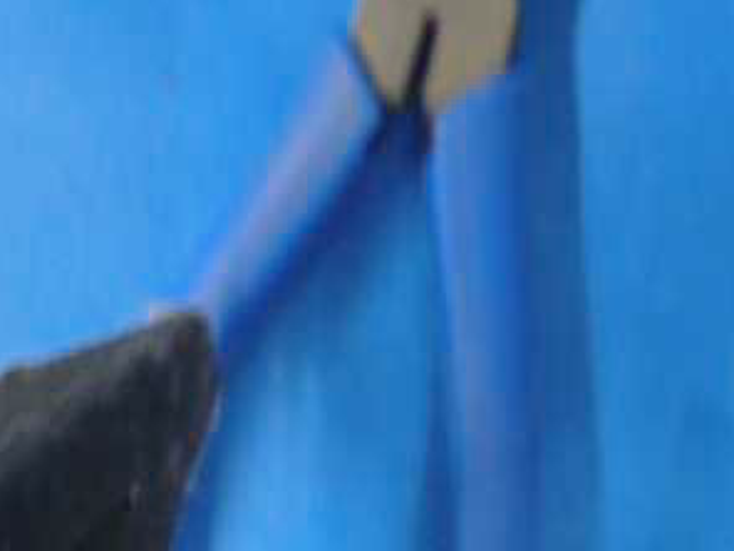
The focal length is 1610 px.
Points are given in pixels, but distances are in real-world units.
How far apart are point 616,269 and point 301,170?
1.46 inches

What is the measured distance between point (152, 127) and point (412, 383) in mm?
42

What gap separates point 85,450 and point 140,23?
0.08 metres

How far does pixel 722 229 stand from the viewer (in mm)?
180

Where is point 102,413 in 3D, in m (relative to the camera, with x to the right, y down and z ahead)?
(-0.020, 0.011, 0.125)

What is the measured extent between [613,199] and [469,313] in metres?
0.02

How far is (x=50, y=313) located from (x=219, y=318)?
0.89 inches

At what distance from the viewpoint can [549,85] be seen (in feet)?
0.60

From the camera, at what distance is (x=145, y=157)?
0.19 meters

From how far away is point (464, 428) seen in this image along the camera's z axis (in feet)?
0.58

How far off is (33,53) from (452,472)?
0.07 metres

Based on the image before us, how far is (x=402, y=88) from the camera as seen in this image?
7.01 inches

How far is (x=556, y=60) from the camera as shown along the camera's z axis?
0.598 ft

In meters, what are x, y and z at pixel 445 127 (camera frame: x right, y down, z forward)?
(0.009, -0.016, 0.176)

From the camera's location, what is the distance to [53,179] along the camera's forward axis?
192mm

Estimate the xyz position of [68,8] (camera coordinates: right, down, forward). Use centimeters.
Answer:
(-3.5, -3.1, 19.1)

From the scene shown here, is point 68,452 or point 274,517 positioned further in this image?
point 274,517

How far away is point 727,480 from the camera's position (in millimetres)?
180

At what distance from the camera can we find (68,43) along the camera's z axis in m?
0.19

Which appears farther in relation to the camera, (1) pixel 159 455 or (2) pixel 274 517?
(2) pixel 274 517
